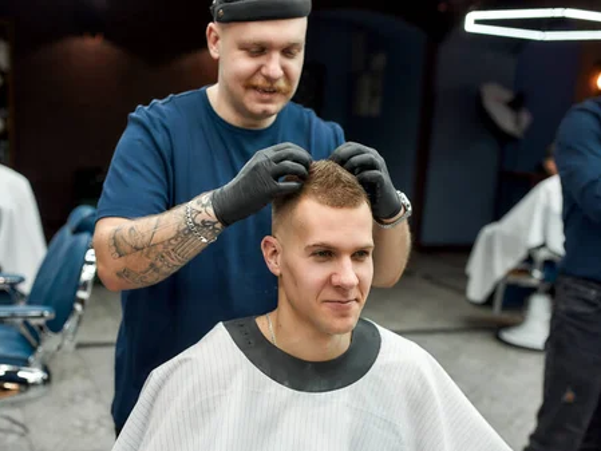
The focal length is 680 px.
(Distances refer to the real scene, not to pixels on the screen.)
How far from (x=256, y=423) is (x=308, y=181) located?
0.42 m

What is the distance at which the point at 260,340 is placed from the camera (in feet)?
4.00

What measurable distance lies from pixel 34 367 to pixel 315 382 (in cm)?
116

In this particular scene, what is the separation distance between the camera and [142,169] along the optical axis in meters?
1.19

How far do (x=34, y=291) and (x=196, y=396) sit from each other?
1408mm

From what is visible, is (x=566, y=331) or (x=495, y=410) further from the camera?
(x=495, y=410)

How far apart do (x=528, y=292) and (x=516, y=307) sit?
145 mm

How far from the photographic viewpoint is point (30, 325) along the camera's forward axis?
7.61 ft

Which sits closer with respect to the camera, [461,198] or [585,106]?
[585,106]

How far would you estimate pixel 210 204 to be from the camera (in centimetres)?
107

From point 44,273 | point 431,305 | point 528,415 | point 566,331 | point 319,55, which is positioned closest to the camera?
point 566,331

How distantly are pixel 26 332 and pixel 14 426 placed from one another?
30.2 inches

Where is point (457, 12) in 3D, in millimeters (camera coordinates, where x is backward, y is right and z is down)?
(-6728, 1540, -2094)

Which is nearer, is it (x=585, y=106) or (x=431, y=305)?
(x=585, y=106)

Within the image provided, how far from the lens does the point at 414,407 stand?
1.24 metres

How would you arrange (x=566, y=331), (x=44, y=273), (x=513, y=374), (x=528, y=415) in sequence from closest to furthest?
1. (x=566, y=331)
2. (x=44, y=273)
3. (x=528, y=415)
4. (x=513, y=374)

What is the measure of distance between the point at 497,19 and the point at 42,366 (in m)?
5.74

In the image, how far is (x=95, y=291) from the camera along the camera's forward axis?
198 inches

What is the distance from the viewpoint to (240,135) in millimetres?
1259

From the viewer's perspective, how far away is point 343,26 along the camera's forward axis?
7208mm

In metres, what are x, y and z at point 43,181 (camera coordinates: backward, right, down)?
(-6.40, -2.42, -0.42)

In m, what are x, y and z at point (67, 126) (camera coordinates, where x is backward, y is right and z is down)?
(-6.39, -2.19, -0.93)

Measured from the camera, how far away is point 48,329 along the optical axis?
2.16 metres
